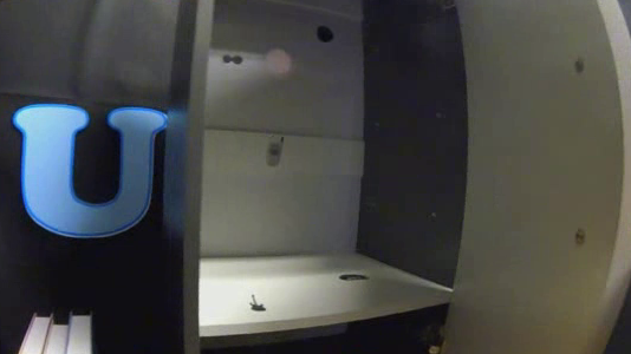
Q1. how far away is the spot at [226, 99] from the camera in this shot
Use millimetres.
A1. 630

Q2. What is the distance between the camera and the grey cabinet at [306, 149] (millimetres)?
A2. 683

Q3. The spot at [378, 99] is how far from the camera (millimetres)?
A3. 704

